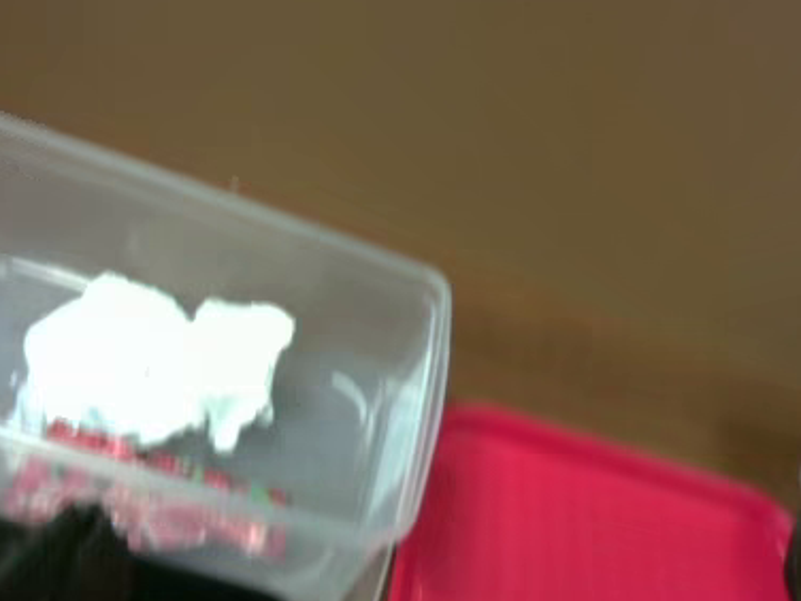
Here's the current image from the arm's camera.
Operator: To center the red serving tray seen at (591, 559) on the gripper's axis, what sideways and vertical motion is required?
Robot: Move the gripper 0.084 m to the right and 0.266 m down.
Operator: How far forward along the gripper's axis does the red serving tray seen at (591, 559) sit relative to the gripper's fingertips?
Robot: About 0.244 m along the axis.
